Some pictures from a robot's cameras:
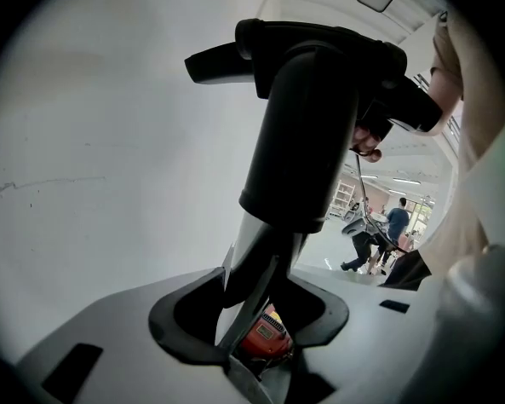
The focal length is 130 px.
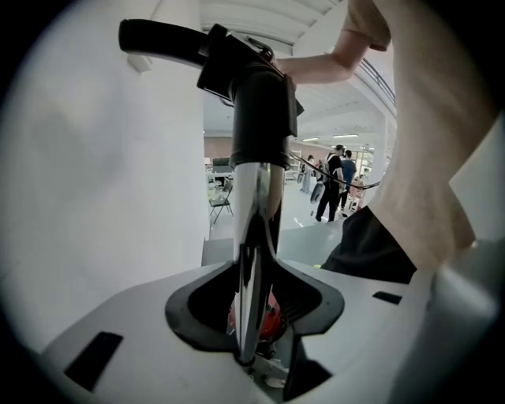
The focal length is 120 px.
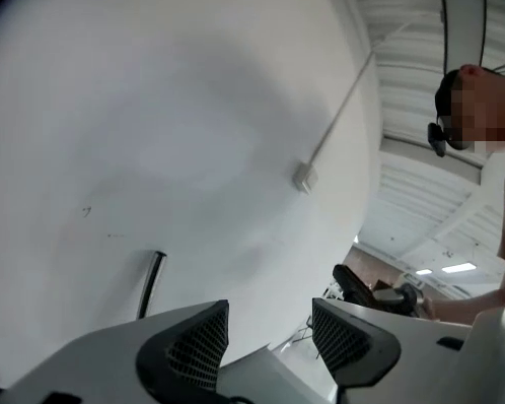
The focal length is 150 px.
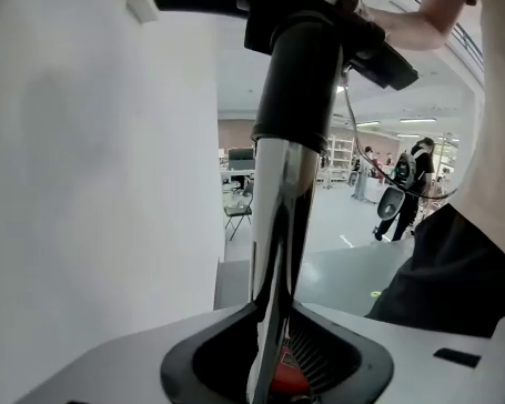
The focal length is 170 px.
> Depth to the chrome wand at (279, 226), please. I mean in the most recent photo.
9.0 centimeters
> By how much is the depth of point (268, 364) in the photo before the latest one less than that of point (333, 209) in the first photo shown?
419.6 centimeters
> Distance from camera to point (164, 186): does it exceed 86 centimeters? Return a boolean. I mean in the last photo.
False
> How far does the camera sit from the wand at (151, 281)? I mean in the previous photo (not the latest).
31.6 centimeters
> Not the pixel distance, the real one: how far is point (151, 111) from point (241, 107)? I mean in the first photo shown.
49.4 centimeters
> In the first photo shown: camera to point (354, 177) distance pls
487.3 centimeters
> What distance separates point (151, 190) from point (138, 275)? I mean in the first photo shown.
15.7 centimeters
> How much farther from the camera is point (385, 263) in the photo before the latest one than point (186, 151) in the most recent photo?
335.6 centimeters
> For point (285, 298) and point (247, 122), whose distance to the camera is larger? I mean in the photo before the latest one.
Point (285, 298)
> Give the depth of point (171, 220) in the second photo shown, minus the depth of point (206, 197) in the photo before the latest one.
15.6 centimeters
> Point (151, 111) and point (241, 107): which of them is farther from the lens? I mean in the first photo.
Point (241, 107)
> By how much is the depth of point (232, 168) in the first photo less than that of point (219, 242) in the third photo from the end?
79.1 centimeters
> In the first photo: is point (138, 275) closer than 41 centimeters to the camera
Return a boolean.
True
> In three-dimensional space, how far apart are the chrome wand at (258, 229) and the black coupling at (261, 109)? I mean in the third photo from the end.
8.7 centimeters
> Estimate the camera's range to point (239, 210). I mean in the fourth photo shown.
250.4 centimeters
